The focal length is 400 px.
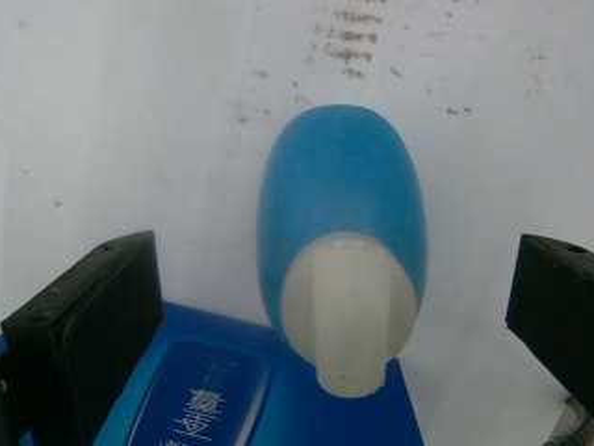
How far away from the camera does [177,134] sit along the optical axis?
275 mm

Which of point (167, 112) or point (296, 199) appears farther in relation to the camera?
point (167, 112)

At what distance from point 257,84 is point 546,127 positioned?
193mm

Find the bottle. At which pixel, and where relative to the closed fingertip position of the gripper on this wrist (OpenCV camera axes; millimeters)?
(342, 197), offset (4, -14, -4)

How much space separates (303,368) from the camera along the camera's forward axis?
10.45 inches

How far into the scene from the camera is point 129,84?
0.882 ft

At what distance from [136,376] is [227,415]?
5.5 centimetres

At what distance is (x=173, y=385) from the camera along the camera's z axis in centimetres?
21.9

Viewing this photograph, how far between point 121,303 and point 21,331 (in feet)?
0.07

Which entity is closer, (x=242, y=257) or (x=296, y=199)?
(x=296, y=199)

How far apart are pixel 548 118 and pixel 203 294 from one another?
10.56 inches

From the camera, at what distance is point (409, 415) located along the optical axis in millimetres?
245

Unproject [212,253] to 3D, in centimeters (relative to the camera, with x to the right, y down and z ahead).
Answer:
(-6.2, 2.2, 29.5)

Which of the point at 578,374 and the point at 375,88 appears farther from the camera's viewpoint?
the point at 375,88

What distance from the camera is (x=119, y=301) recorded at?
3.06 inches

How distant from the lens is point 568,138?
0.27 m

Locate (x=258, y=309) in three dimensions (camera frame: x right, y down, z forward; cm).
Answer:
(-2.9, 6.5, 30.4)

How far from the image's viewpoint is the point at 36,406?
0.06m
